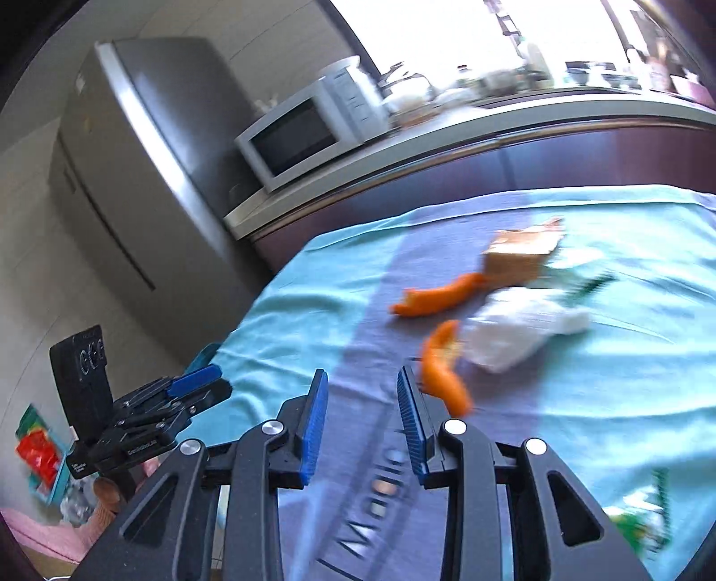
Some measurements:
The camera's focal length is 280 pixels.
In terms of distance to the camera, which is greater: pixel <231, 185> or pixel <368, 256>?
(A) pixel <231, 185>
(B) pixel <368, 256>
A

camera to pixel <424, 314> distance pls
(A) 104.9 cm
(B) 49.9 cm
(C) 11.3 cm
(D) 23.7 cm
D

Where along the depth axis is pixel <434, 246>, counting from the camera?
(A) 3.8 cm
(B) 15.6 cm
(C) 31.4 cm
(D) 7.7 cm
C

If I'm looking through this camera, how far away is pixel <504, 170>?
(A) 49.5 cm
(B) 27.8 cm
A

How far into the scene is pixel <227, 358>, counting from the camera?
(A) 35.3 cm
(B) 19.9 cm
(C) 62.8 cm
A

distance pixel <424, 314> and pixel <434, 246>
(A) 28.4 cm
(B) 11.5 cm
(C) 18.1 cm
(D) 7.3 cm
B

